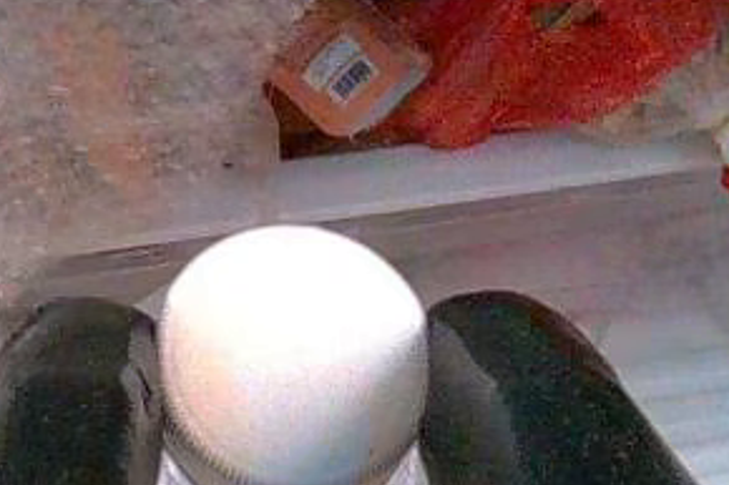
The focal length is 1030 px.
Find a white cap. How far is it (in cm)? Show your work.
Position in the image: (290, 327)
Edges: (162, 374), (426, 374)
Size in the image = 426 − 162 = 264 px
Real size ≈ 2.4 cm
Distance from the camera = focal length × real size / size in the image = 1030 × 2.4 / 264 = 9.4 cm
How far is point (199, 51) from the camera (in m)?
0.267
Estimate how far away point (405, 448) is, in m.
0.095
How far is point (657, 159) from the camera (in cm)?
46.2
